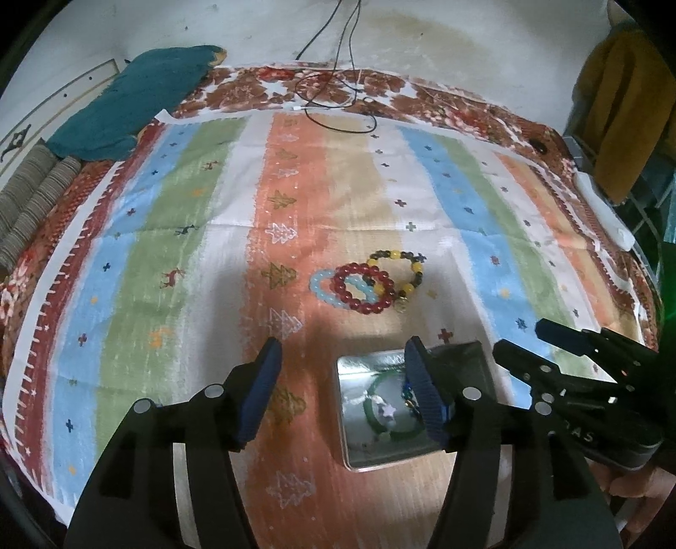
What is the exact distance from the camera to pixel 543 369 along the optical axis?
0.11 m

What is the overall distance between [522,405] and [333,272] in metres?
0.30

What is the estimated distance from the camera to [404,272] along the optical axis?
1.081 feet

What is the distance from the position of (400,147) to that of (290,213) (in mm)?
334

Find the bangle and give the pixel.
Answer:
(370, 413)

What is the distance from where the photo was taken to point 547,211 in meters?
0.53

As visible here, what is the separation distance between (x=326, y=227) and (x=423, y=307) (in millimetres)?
166

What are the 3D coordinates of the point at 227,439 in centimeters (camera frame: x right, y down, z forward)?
(-3.4, 4.8, 6.1)

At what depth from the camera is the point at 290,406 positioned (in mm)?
212

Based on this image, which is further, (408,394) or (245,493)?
(408,394)

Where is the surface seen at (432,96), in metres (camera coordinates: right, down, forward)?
(0.322, -0.654, 0.722)

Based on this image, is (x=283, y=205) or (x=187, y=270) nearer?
(x=187, y=270)

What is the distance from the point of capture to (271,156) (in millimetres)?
424

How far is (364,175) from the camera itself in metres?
0.43

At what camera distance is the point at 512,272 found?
36.5 cm

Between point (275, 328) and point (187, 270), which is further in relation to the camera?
point (187, 270)

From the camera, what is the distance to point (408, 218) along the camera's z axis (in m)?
0.39

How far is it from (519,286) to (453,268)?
0.13 m

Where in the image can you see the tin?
(359, 372)
